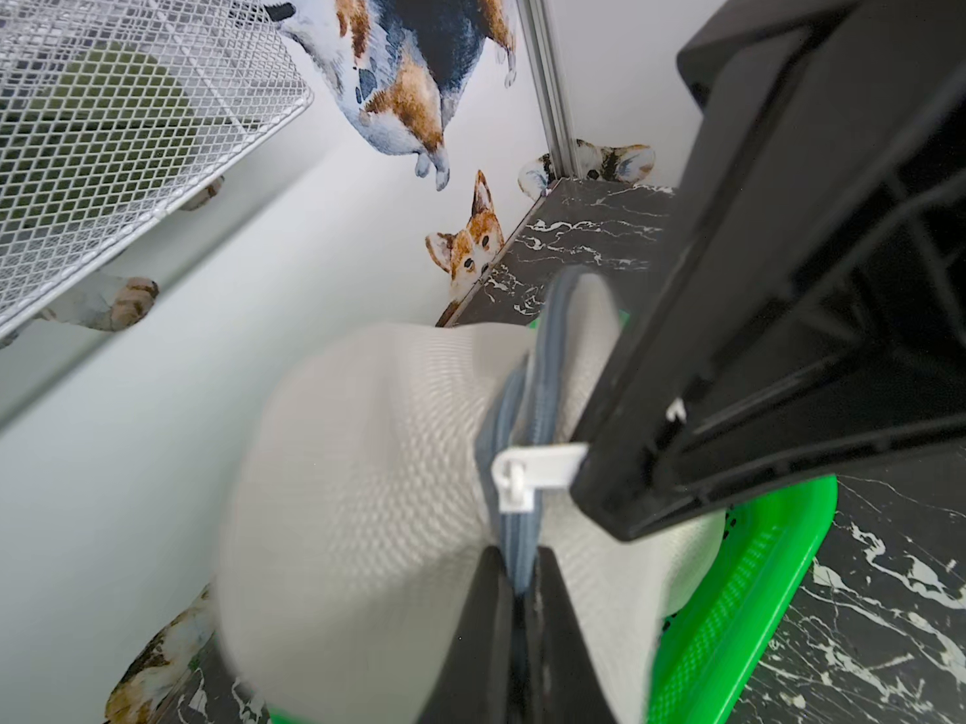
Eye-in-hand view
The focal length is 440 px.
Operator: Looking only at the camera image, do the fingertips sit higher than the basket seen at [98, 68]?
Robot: No.
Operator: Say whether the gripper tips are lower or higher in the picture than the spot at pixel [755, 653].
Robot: The gripper tips are higher in the picture.
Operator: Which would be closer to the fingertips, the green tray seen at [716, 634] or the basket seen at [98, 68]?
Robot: Of the green tray seen at [716, 634] and the basket seen at [98, 68], the manipulator's fingertips sit nearer to the green tray.
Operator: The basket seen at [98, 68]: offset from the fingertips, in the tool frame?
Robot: The fingertips will meet the basket seen at [98, 68] after a gripper-frame move of 8.1 inches left, 3.7 inches up and 7.2 inches forward.
